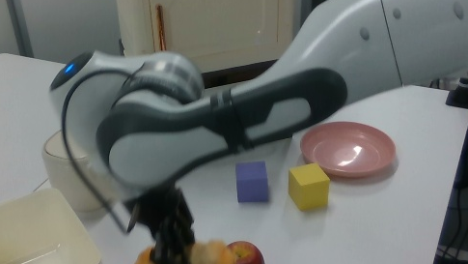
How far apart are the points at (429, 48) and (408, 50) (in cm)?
1.8
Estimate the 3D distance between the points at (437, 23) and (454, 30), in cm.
1.6
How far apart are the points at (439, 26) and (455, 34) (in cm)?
1.6
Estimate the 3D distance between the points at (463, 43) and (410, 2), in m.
0.060
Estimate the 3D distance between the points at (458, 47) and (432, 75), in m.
0.040
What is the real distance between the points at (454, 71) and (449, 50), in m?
0.039
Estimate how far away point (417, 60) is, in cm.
55.2
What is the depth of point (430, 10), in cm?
53.6
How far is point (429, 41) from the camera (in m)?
0.540
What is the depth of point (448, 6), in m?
0.532
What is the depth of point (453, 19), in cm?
53.1
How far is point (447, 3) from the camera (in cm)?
53.2
